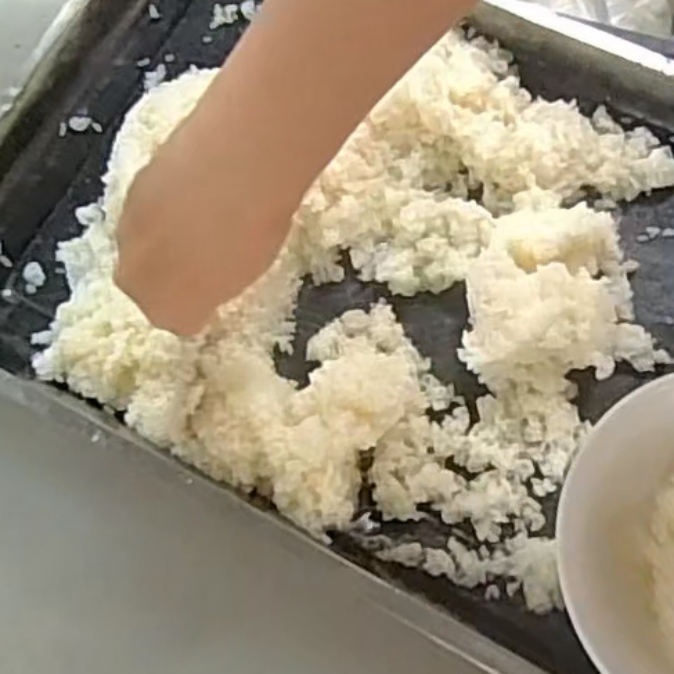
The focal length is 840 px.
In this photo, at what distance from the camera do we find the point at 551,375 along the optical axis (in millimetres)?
528

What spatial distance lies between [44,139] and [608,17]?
1.601 feet

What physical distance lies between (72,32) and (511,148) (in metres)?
0.337

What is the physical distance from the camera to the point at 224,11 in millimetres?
645

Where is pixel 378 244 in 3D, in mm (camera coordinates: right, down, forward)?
(30, -66, 583)

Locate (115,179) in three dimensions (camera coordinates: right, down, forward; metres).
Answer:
(-0.148, -0.108, 0.574)

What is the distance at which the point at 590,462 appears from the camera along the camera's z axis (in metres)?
0.432

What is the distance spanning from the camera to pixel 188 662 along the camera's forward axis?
58.5cm

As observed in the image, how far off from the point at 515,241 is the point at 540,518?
173 millimetres

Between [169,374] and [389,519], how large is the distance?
0.165 meters

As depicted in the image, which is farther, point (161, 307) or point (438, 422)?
point (438, 422)

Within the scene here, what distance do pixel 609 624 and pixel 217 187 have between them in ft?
0.956

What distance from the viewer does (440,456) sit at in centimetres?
54.4

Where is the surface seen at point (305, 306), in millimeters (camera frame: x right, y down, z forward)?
(-21, -23, 597)

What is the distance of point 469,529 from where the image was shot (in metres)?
0.537

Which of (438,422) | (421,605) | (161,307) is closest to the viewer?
(161,307)

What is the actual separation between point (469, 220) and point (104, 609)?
0.347 m

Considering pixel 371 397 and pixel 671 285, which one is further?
pixel 671 285

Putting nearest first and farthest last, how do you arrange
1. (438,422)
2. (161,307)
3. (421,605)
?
(161,307) → (421,605) → (438,422)

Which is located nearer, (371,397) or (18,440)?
(371,397)

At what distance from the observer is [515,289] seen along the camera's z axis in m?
0.514

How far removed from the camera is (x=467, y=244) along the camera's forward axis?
1.839 feet

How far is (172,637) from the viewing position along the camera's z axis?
0.587 meters
